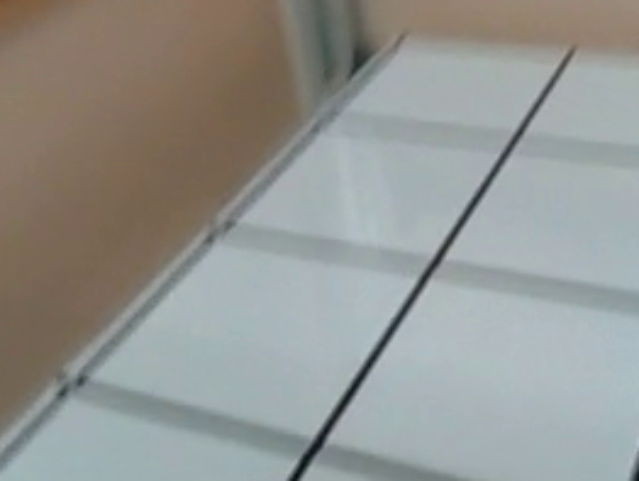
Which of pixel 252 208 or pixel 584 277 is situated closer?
pixel 584 277

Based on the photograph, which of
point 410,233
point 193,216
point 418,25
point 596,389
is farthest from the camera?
point 418,25

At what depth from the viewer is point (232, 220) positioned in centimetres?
42.8

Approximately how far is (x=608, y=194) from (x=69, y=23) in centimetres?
23.5

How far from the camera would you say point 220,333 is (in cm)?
36.4

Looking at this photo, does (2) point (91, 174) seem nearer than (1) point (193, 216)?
Yes

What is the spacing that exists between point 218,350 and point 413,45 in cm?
26.3

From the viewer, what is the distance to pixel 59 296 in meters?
0.415

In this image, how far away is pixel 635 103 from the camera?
0.456m

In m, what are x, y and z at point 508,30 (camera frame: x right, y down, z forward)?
(0.107, -0.118, 0.543)

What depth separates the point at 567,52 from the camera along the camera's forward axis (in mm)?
513

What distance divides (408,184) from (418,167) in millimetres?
15

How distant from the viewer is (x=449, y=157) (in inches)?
17.40

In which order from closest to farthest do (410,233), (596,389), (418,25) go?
(596,389)
(410,233)
(418,25)

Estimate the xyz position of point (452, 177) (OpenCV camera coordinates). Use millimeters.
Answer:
(60, -28, 428)

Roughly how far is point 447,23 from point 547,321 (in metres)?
0.270

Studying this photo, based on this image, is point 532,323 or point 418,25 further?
point 418,25

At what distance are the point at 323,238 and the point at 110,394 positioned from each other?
0.362 feet

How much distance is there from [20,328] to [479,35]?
304 mm

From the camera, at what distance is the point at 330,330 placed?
1.162 feet

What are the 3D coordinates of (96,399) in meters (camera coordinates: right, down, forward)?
(-0.078, 0.056, 0.345)

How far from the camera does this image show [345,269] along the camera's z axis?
385 millimetres

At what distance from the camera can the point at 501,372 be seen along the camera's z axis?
320 mm
